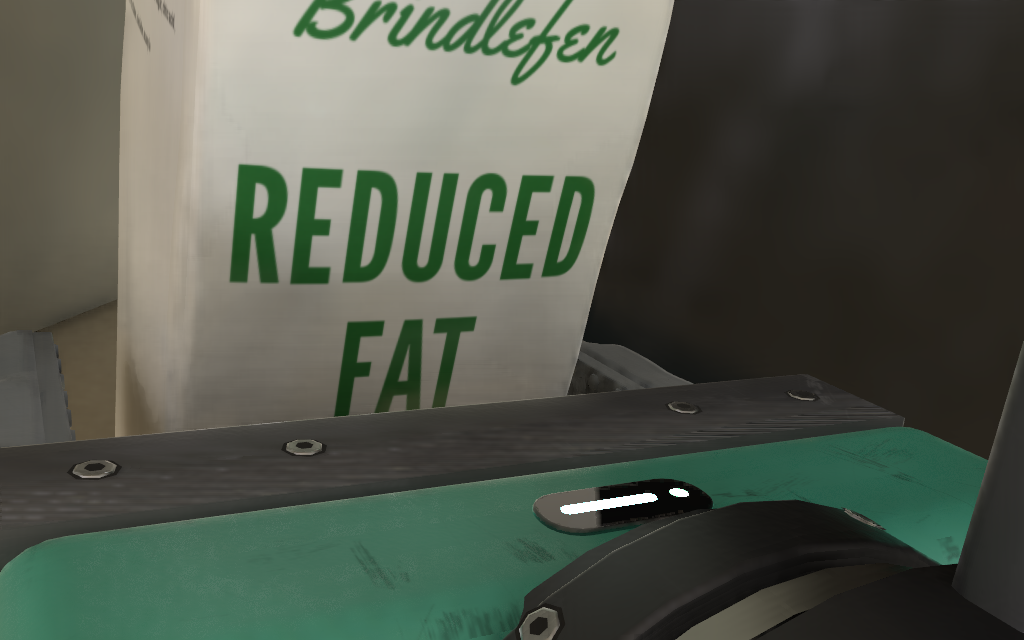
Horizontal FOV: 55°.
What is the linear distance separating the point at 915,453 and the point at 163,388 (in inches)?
3.99

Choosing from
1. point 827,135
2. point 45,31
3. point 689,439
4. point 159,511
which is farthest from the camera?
point 827,135

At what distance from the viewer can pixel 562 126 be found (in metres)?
0.139

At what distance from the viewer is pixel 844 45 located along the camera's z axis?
391 millimetres

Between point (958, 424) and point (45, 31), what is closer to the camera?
point (45, 31)

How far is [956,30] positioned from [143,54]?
32.7 cm

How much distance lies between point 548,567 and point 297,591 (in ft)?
0.069

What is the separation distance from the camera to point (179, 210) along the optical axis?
0.125 m

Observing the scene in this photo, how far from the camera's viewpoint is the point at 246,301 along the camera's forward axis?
0.133 m

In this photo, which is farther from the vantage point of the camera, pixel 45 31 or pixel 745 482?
pixel 45 31

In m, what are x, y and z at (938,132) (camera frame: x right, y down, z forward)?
(0.168, -0.074, 0.385)

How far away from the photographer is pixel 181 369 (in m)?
0.135

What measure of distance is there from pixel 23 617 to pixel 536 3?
93mm

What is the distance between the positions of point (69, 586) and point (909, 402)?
40.9 cm

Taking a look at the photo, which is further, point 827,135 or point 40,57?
point 827,135

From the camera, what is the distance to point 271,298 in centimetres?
13.4

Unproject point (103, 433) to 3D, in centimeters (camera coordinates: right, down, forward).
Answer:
(-14.2, 3.9, 33.9)

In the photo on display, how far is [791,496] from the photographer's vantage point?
0.102 metres

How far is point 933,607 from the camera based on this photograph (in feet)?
0.200

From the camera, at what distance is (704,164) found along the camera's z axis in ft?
1.425

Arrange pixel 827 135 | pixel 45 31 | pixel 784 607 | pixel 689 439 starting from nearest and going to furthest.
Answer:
pixel 784 607 → pixel 689 439 → pixel 45 31 → pixel 827 135

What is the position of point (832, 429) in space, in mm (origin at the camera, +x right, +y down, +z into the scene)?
(42, 14, 126)

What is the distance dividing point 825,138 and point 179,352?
33.4 centimetres
